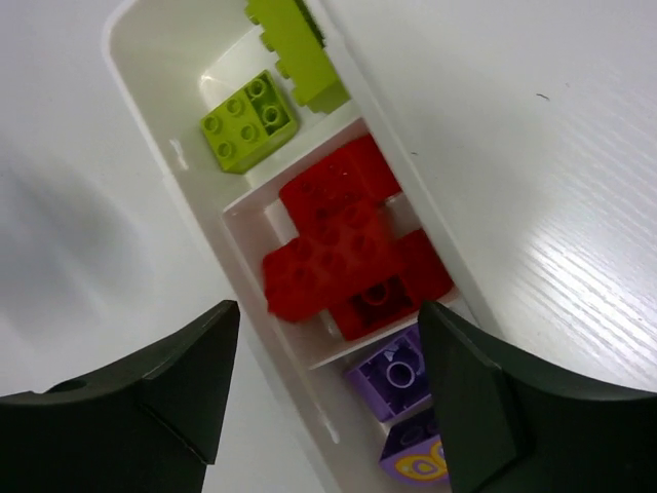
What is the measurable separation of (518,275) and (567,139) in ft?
0.21

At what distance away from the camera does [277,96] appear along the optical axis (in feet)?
0.66

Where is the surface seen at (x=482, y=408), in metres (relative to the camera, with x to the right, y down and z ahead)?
(0.032, 0.034, 0.088)

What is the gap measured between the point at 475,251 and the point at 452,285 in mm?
27

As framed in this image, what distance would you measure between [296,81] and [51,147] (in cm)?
21.0

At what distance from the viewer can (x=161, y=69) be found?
0.21 meters

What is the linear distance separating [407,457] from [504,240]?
112mm

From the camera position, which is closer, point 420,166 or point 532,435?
point 532,435

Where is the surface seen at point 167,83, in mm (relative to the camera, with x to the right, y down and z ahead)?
(-89, -89, 213)

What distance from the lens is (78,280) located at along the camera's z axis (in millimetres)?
292

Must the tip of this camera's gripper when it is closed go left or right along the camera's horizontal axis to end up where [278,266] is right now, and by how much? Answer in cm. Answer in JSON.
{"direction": "left", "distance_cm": 2.5}

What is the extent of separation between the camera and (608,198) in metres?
0.18

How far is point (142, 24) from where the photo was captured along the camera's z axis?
0.19 m

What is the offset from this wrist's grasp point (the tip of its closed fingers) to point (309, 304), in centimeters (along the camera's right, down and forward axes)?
(-0.9, 0.3, 3.8)

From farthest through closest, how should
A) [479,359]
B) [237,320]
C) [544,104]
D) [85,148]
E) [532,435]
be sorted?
[85,148] > [544,104] > [237,320] > [479,359] > [532,435]

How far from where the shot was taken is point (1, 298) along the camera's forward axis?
12.71 inches

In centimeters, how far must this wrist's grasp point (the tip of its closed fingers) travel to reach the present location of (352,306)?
4.7

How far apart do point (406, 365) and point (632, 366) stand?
0.10m

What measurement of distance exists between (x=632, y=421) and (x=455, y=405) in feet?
0.21

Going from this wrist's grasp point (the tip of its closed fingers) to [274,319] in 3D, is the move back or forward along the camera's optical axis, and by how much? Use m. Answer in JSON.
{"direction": "forward", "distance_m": 0.040}

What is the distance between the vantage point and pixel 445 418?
0.386 ft

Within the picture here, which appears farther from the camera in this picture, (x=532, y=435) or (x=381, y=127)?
(x=381, y=127)

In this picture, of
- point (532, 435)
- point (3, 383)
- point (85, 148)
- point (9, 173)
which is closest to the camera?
point (532, 435)

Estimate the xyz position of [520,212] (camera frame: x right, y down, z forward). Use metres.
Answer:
(0.087, -0.019, 0.190)

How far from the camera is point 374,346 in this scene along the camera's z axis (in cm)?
20.2

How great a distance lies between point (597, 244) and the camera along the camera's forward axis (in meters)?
0.18

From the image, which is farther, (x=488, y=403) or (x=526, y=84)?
(x=526, y=84)
